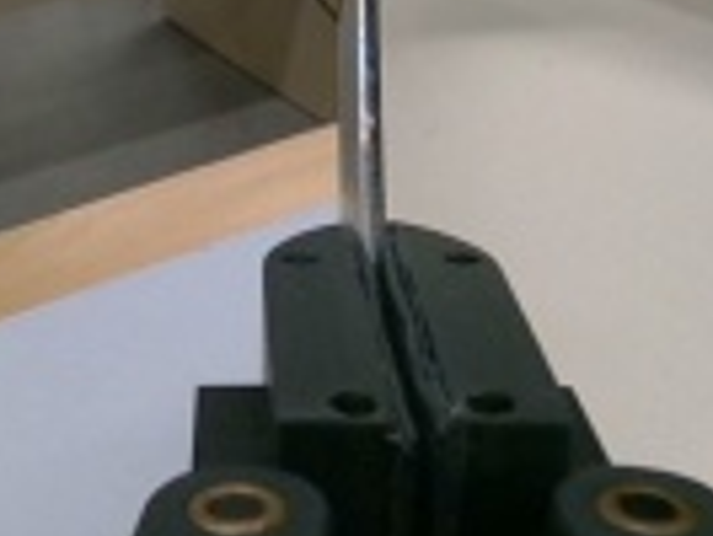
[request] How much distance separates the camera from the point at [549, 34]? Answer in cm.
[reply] 22.3
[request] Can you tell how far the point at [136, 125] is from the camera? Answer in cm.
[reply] 189.7
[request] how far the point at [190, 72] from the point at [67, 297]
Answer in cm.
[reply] 163.6
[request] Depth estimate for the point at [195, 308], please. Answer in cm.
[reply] 48.1
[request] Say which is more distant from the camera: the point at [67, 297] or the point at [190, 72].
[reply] point at [190, 72]
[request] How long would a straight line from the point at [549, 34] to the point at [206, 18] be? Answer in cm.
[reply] 198.6
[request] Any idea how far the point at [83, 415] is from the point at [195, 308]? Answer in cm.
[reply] 7.6
